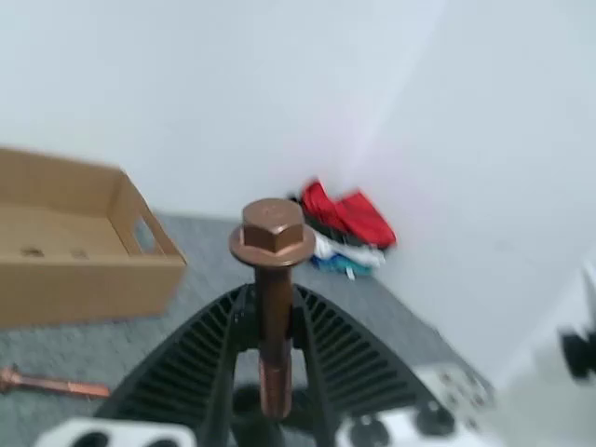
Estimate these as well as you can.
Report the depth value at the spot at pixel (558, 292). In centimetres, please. 60.8 centimetres
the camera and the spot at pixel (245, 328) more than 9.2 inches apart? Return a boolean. false
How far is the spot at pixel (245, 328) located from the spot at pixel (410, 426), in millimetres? 56 millimetres
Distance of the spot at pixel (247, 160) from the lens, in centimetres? 70.6 centimetres
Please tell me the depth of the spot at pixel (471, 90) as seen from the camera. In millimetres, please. 710 millimetres
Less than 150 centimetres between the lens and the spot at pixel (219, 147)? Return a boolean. true
